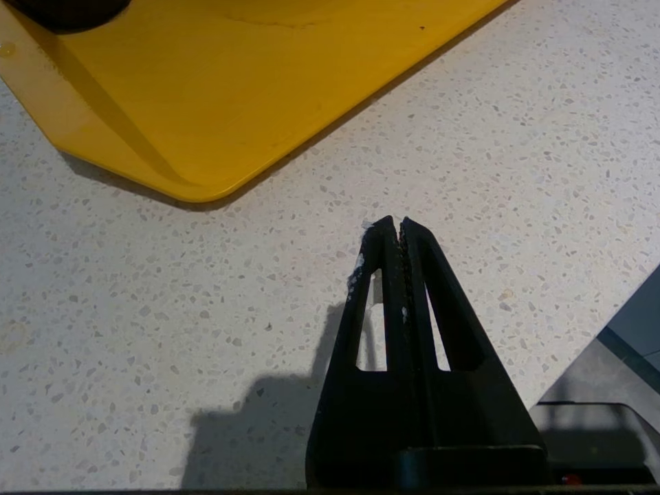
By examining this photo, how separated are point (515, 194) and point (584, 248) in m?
0.043

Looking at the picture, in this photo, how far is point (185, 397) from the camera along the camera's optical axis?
19.6 centimetres

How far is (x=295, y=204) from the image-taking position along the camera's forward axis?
23.4cm

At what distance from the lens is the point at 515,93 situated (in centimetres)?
26.1

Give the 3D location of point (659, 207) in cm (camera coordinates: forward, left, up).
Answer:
(22.4, -17.3, 2.1)

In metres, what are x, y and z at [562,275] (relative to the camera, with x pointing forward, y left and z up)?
(0.211, -0.113, -0.013)

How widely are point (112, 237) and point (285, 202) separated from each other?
3.46 inches

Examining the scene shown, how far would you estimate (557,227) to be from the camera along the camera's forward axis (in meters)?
0.222

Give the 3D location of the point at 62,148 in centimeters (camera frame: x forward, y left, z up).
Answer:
(22.5, 12.9, 4.8)

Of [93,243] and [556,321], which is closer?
[556,321]

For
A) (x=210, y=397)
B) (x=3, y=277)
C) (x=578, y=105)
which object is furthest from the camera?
(x=578, y=105)

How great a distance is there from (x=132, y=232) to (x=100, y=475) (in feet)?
0.362

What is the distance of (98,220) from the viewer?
235 mm

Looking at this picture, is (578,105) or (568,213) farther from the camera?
(578,105)

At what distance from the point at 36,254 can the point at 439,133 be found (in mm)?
218

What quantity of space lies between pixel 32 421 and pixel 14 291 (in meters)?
0.063

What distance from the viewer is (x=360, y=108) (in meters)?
0.260

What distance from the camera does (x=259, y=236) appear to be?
22.7 cm

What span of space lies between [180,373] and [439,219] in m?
0.142

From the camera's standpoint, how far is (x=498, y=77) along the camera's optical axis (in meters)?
0.267

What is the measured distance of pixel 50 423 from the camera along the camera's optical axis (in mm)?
194

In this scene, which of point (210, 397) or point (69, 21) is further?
point (69, 21)

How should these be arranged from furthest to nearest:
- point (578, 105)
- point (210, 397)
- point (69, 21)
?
point (69, 21)
point (578, 105)
point (210, 397)
